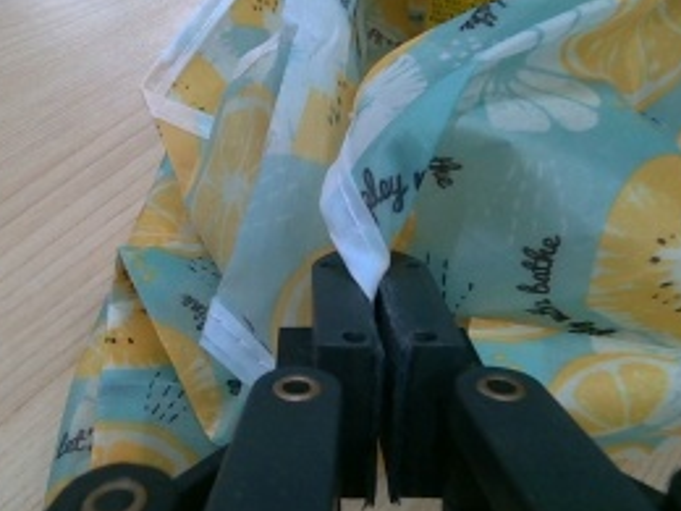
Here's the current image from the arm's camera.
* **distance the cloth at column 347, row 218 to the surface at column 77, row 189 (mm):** 145
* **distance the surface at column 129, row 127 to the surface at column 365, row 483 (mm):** 184
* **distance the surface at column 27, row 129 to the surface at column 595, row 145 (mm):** 206
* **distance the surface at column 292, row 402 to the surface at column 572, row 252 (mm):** 70
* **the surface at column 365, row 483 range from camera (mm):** 79
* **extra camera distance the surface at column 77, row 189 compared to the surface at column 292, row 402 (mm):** 133
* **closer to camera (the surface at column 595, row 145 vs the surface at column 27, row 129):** surface at column 595, row 145
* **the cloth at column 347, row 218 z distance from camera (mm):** 93
